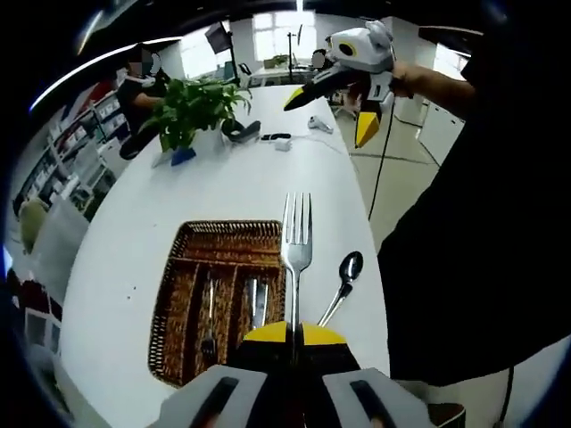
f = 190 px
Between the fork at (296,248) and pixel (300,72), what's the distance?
302.9 centimeters
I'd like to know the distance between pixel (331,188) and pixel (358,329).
35.6 centimeters
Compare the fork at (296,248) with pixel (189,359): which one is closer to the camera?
the fork at (296,248)
